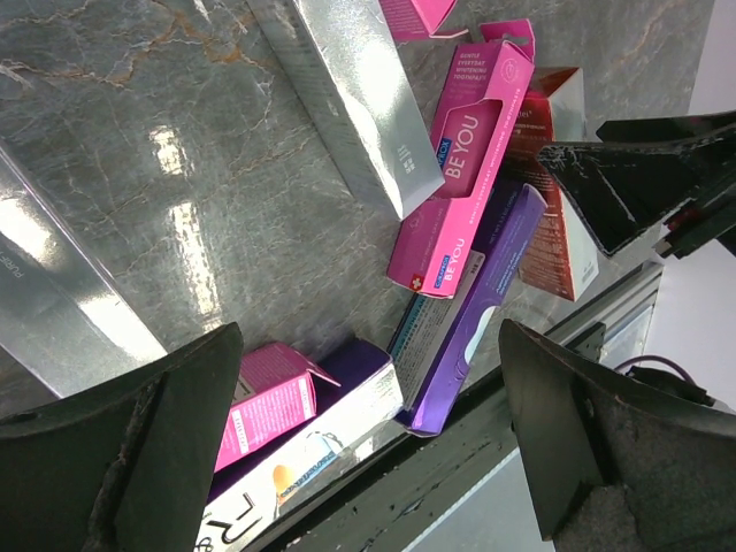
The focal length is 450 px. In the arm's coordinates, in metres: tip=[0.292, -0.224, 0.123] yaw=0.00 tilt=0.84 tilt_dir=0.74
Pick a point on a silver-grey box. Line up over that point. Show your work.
Silver-grey box: at (334, 46)
Where the gripper would land: (228, 255)
Gap right in the picture ≈ 0.036 m
Gap up in the picture ≈ 0.095 m
Picture right, in the arm's axes = (cos(yaw), sin(yaw)) = (cos(0.00), sin(0.00)) = (1.000, 0.000)
Picture up, in the arm's axes = (-sin(yaw), cos(yaw)) = (0.000, 1.000)
Move = gap right × picture right + gap up × picture up = 0.036 × (1.000, 0.000) + 0.095 × (0.000, 1.000) = (0.036, 0.095) m
Target = tip + move = (0.292, -0.224) + (0.036, 0.095) = (0.328, -0.129) m
Length of the move = √(0.036² + 0.095²) = 0.102 m
Lined up before moving (within 0.02 m)? 0.102 ≥ 0.02, so no
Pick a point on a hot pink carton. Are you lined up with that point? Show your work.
Hot pink carton: at (274, 399)
Where the gripper would land: (228, 255)
Gap right in the picture ≈ 0.001 m
Gap up in the picture ≈ -0.070 m
Picture right, in the arm's axes = (cos(yaw), sin(yaw)) = (cos(0.00), sin(0.00)) = (1.000, 0.000)
Picture up, in the arm's axes = (-sin(yaw), cos(yaw)) = (0.000, 1.000)
Move = gap right × picture right + gap up × picture up = 0.001 × (1.000, 0.000) + (-0.070) × (0.000, 1.000) = (0.001, -0.070) m
Target = tip + move = (0.292, -0.224) + (0.001, -0.070) = (0.293, -0.294) m
Length of the move = √(0.001² + (-0.070)²) = 0.070 m
Lined up (within 0.02 m)? 0.070 ≥ 0.02, so no
